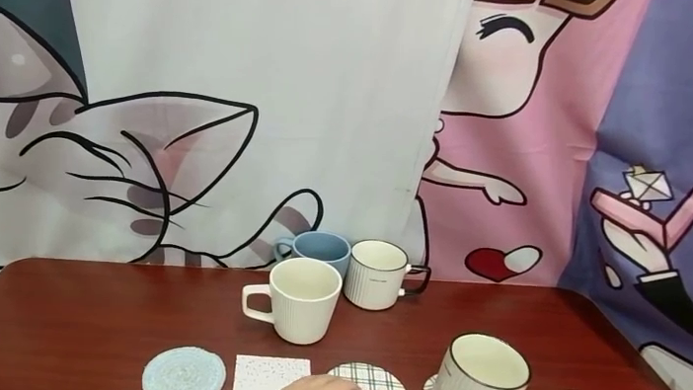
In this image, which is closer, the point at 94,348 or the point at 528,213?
the point at 94,348

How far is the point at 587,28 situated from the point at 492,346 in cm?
43.7

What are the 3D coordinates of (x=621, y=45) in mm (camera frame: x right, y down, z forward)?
(322, -198, 657)

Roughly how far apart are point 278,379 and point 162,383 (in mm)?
151

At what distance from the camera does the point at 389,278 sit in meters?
0.724

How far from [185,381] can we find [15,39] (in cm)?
52.8

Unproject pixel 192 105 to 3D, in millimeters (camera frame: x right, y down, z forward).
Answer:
(-216, -142, 626)

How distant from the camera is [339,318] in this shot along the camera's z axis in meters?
0.725

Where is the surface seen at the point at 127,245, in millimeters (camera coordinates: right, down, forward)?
(-373, 95, 732)

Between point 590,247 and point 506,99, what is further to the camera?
point 590,247

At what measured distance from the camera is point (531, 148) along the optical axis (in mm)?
745

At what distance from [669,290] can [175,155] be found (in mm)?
674

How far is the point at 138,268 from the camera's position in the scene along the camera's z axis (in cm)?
77.8

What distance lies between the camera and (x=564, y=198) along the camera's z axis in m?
0.781

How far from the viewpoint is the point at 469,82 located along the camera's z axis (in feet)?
2.197

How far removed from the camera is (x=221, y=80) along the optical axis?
615 mm

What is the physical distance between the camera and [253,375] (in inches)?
23.00

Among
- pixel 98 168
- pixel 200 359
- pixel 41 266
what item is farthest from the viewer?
pixel 41 266

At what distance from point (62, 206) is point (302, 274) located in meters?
0.426

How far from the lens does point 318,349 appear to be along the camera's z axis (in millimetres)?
656

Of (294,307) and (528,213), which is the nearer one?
(294,307)

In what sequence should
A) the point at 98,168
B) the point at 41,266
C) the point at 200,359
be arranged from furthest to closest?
the point at 41,266 → the point at 98,168 → the point at 200,359

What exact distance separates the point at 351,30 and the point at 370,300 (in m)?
0.431
